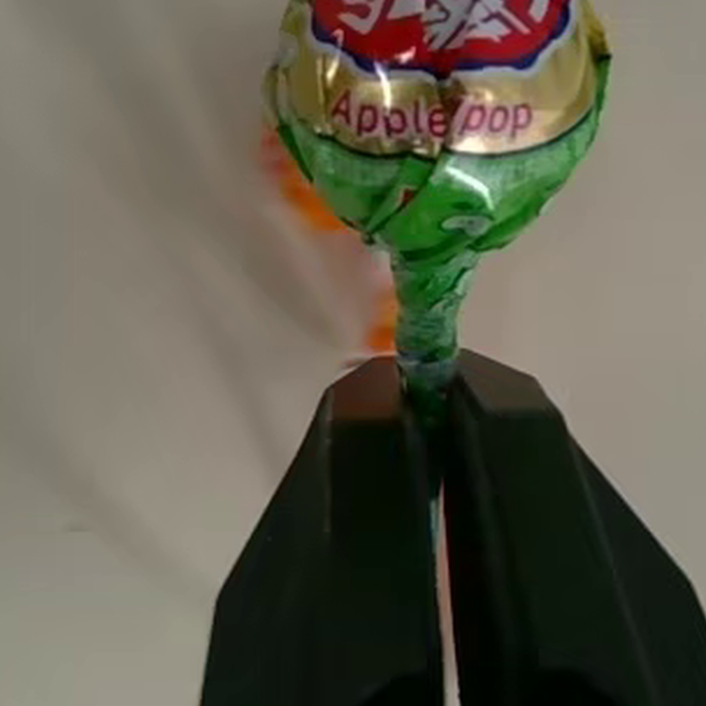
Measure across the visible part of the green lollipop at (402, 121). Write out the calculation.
Actual size ≈ 2.7 cm
Edge pixels: (279, 42), (540, 211)
Size in pixels = sqrt((540 - 279)^2 + (211 - 42)^2) = 311 px
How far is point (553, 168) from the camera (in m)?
0.08
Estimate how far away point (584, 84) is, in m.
0.08
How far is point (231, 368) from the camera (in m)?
0.14
